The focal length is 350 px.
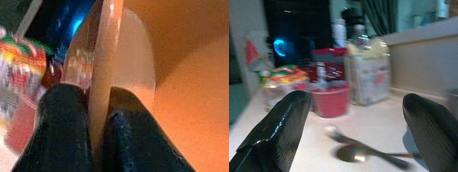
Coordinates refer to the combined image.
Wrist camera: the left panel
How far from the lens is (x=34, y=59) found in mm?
664

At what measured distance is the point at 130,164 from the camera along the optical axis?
0.065 m

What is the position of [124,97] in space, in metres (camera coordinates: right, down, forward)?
(0.002, 0.003, 0.080)

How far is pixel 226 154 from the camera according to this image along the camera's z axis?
0.191 metres

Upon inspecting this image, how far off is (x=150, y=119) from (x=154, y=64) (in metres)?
0.115

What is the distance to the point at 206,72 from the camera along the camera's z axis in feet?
0.625

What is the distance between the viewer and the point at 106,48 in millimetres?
78

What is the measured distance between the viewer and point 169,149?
6.9cm

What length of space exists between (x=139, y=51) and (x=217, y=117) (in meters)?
0.054

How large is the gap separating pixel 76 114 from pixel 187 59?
0.419 feet

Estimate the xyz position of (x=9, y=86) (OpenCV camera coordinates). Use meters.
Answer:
(-0.188, 0.001, 0.619)

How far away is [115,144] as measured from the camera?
6.9 cm

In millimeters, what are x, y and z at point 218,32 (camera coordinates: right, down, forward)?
(51, -27, 187)

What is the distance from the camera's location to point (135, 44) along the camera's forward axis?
17.6cm

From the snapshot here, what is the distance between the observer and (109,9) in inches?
2.99
